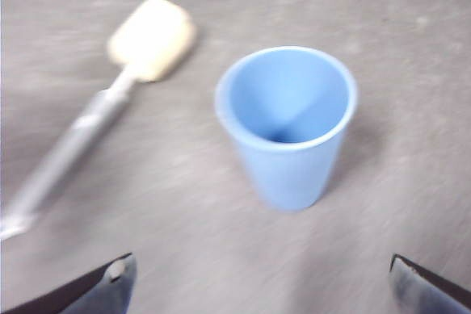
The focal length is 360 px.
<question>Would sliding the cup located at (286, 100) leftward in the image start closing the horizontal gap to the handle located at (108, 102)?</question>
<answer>yes</answer>
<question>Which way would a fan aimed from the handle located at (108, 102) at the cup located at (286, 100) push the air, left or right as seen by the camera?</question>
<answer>right</answer>
